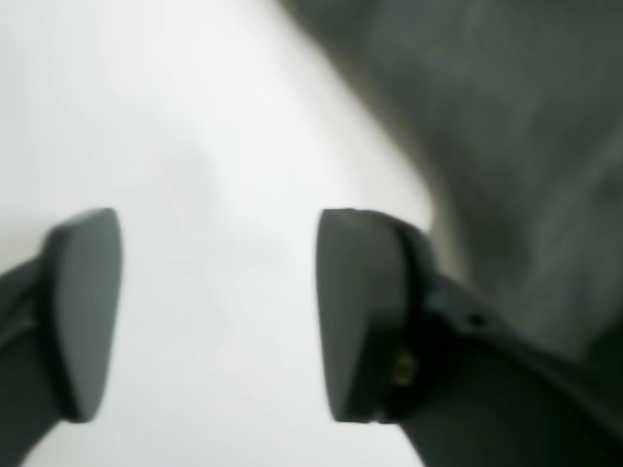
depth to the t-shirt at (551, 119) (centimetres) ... 20.6
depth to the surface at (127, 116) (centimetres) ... 20.1
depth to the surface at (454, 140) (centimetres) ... 20.2
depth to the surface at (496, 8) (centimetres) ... 20.5
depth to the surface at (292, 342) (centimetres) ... 19.2
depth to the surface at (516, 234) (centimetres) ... 20.0
